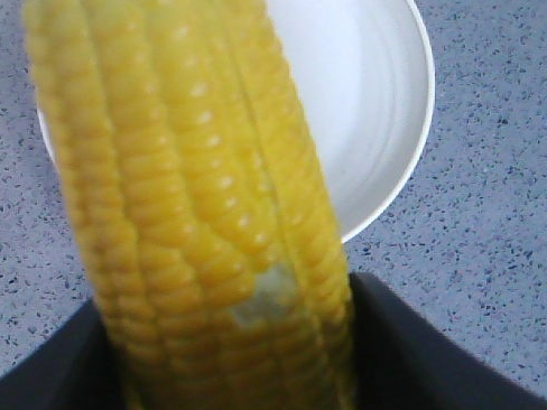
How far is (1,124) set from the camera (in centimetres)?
28.7

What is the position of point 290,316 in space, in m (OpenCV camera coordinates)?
(0.003, 0.018, 0.090)

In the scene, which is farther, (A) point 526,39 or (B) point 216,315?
(A) point 526,39

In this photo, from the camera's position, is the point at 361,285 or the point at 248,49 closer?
the point at 248,49

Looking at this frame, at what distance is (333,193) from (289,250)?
19.3 cm

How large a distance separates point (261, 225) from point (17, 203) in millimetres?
235

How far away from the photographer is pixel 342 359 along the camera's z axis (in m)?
0.087

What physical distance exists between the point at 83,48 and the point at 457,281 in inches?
9.67

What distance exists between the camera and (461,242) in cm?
28.8

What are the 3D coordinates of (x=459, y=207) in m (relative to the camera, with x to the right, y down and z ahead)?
(0.094, 0.001, 0.291)

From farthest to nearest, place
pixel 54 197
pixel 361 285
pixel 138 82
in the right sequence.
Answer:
pixel 54 197 → pixel 361 285 → pixel 138 82

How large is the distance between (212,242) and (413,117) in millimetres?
213

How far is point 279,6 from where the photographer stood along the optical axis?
297mm

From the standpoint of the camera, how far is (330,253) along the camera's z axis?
0.097 metres

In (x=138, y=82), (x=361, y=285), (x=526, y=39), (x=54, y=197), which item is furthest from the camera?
(x=526, y=39)

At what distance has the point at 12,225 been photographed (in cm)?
27.9

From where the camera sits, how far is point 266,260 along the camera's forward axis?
3.43 inches

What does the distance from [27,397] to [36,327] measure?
0.713 feet

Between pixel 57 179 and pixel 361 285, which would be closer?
pixel 361 285

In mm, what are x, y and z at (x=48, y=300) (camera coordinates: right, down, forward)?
(-113, 48, 274)

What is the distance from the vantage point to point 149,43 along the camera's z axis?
0.078 meters

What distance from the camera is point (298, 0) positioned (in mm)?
298

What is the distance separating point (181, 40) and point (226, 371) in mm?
52
